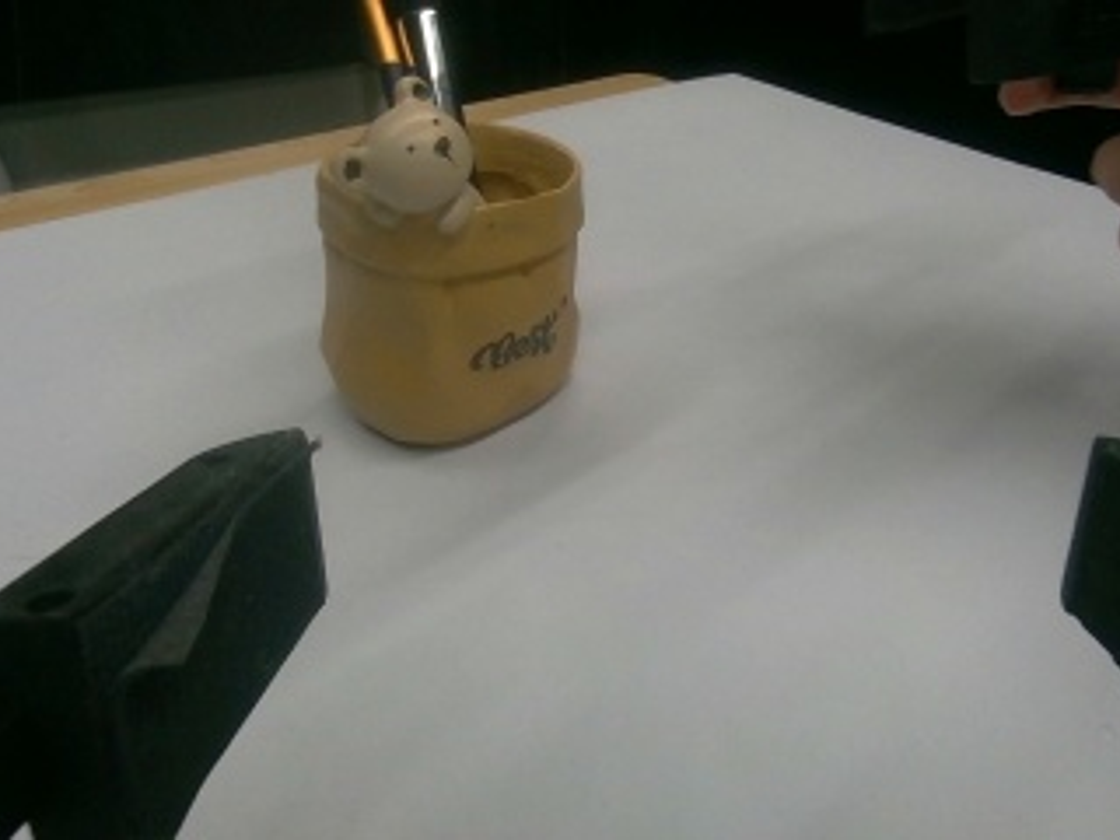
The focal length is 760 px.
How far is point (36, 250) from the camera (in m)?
0.320
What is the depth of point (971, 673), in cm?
19.1
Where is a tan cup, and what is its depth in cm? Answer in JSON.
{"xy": [453, 316], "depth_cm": 21.2}
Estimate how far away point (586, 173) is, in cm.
43.6
